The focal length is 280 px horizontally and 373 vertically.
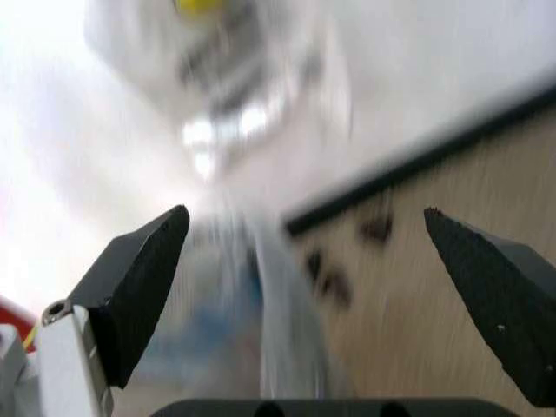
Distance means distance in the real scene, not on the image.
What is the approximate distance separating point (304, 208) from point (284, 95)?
0.169m

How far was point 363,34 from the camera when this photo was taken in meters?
0.361

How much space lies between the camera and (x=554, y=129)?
40.7cm

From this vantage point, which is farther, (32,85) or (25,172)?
(25,172)

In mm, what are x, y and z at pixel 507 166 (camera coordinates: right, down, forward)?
(360, -52, 431)

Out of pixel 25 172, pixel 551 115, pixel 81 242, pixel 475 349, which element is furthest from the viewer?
pixel 81 242

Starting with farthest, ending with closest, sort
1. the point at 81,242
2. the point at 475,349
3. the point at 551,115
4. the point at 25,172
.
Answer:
the point at 81,242, the point at 25,172, the point at 551,115, the point at 475,349

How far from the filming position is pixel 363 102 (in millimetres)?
407

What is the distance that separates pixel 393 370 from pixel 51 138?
0.582m

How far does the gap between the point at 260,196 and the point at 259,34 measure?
20.8 cm

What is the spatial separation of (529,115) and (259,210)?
1.405 feet

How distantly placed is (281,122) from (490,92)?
0.297 meters

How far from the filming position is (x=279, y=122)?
422 millimetres

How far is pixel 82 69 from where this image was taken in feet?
1.288

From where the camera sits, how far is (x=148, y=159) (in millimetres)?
465

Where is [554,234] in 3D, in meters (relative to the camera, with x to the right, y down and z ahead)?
(0.359, 0.022, 0.358)

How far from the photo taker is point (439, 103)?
1.323ft

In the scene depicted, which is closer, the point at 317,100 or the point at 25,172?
the point at 317,100

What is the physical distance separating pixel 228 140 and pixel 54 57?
0.251 m

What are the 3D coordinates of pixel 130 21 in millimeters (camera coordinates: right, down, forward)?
(-169, -167, 326)

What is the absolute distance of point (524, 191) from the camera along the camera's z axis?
0.402m

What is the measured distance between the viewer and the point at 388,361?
0.389m

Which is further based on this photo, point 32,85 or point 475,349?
point 32,85
